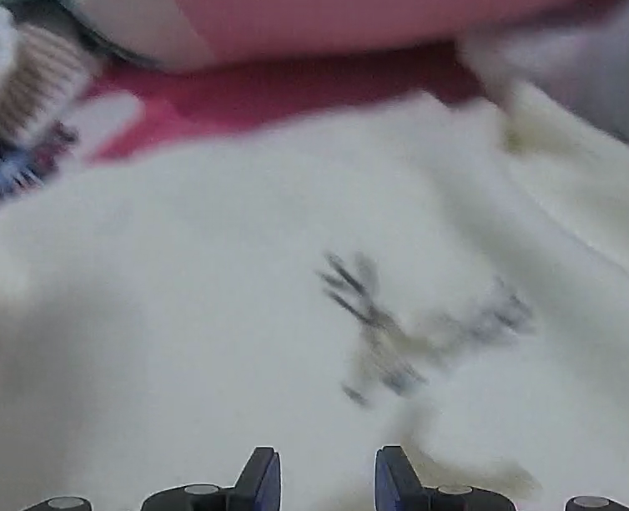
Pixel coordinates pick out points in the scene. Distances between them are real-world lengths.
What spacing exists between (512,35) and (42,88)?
40.1 centimetres

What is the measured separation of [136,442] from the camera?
0.932 feet

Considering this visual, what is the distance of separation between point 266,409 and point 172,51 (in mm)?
297

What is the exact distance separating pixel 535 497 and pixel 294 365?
0.426 ft

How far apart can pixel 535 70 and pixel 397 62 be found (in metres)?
0.121

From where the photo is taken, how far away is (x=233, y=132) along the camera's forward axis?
1.370 ft

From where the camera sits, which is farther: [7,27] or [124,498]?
[7,27]

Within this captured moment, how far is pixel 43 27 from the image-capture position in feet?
1.681

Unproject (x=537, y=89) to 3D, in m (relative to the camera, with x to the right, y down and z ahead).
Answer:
(0.116, -0.089, 0.305)

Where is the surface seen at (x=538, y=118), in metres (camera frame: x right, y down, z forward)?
(0.113, -0.071, 0.296)

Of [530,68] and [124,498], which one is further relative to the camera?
[530,68]

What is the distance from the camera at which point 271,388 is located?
0.290 meters

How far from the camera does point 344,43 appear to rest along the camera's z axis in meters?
0.387

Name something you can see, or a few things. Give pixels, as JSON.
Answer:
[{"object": "chest", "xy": [401, 334]}]

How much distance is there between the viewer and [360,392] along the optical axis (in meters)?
0.276

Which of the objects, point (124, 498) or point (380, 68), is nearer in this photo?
point (124, 498)

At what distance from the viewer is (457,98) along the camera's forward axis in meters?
0.383

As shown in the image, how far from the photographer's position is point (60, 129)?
485 mm
